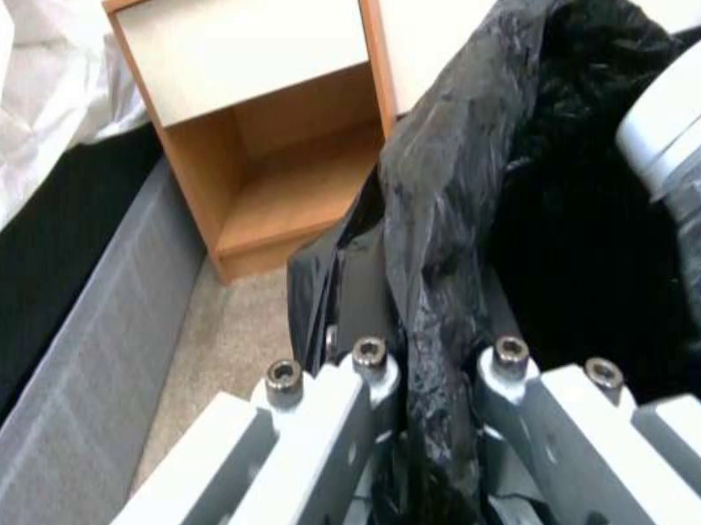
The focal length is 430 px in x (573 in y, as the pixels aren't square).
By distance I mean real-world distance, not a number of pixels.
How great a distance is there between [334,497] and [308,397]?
0.048 ft

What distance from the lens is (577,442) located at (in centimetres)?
7.0

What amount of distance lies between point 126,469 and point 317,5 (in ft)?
1.898

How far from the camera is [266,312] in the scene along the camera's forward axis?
0.803 meters

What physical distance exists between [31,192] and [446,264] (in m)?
0.582

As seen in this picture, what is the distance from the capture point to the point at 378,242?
12.7cm

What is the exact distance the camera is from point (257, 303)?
82.7 centimetres

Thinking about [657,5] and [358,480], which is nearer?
[358,480]

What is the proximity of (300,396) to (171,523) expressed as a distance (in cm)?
3.2

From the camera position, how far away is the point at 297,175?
960 mm

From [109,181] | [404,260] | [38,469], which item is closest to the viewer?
[404,260]

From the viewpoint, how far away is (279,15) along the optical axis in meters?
0.637

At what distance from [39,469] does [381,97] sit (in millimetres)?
598

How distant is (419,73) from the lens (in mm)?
1002

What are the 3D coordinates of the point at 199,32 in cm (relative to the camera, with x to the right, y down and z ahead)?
(-22.9, -26.2, 65.3)

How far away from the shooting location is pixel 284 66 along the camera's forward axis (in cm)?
67.4

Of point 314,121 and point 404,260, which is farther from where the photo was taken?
point 314,121

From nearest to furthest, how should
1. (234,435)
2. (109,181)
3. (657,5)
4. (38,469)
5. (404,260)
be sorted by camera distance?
(234,435) < (404,260) < (38,469) < (109,181) < (657,5)

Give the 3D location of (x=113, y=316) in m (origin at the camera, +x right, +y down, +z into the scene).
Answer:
(-0.356, 0.061, 0.658)

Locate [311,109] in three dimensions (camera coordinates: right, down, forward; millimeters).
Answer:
(-92, -273, 1019)

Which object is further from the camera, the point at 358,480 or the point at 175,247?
the point at 175,247

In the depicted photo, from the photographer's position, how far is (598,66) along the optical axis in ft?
0.472

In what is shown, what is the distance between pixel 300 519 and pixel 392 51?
1004mm
